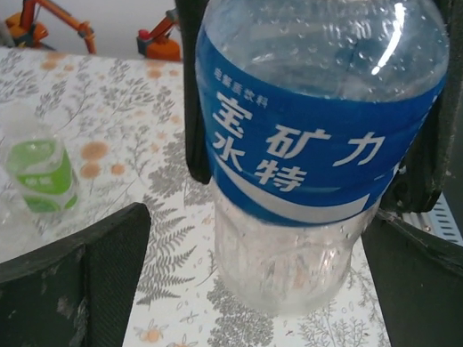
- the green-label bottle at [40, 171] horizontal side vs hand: left
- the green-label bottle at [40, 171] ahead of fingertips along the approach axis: 159 millimeters
